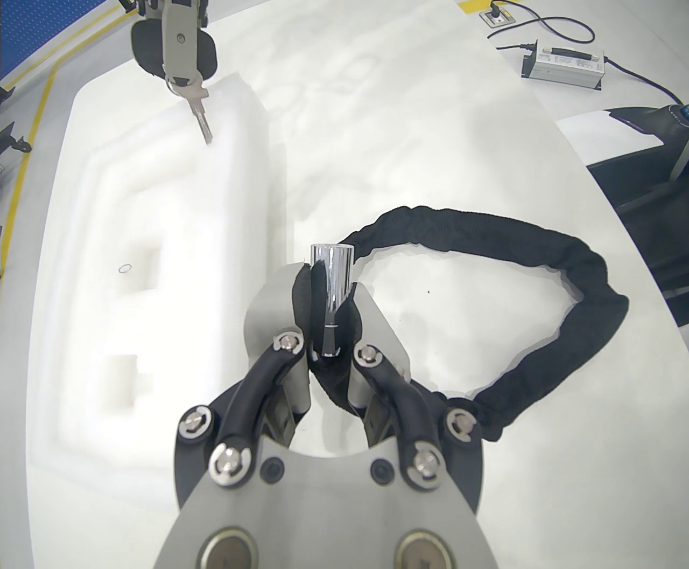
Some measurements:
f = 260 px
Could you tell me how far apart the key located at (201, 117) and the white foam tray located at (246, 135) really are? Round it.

5 cm.

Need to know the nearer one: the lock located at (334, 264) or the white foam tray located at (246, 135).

The lock.

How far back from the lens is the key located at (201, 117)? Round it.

20 cm.

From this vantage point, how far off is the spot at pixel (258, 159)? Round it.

25 cm.

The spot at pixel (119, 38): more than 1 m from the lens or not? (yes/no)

Yes.

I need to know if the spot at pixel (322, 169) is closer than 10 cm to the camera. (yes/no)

No.

